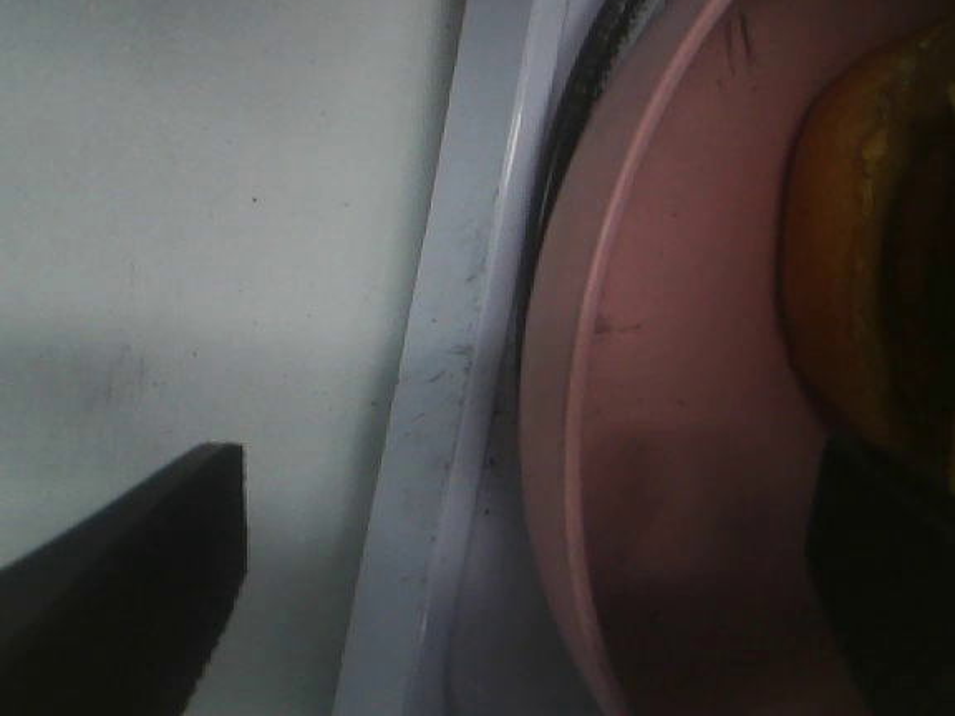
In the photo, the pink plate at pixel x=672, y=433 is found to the right of the gripper.
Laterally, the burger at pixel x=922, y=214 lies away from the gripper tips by 8.7 cm right.
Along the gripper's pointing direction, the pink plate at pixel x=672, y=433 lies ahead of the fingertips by 6.8 cm.
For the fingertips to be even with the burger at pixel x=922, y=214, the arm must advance 7.2 cm.
